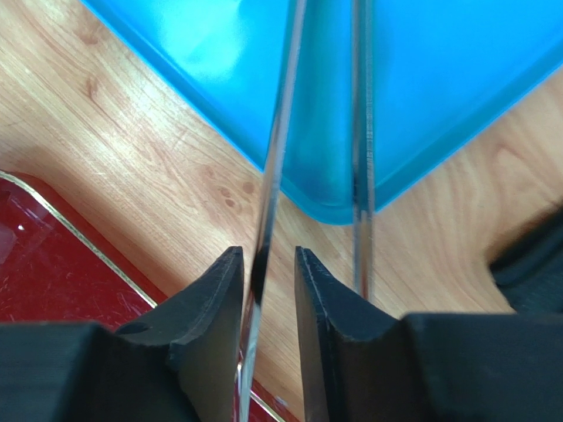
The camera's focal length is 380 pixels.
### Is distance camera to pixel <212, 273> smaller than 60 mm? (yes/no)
no

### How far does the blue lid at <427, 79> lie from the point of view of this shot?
Close to 149 mm.

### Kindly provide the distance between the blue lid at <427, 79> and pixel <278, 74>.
About 58 mm, straight-line.

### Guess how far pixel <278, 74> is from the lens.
Roughly 149 mm.

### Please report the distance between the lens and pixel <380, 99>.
I'd say 152 mm.

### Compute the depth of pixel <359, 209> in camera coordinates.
It's 167 mm away.

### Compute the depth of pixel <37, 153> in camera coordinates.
It's roughly 164 mm from the lens.

